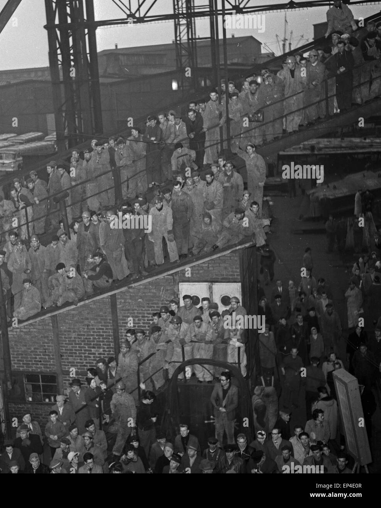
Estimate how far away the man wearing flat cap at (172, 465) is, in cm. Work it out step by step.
Endpoints: (162, 471), (184, 471)
Physical size ≈ 27.6 cm
Size in pixels = 184 - 162 = 22 px
Focal length ≈ 740 px
Distance from the camera = focal length * physical size / size in pixels = 740 * 27.6 / 22 = 928.4 cm
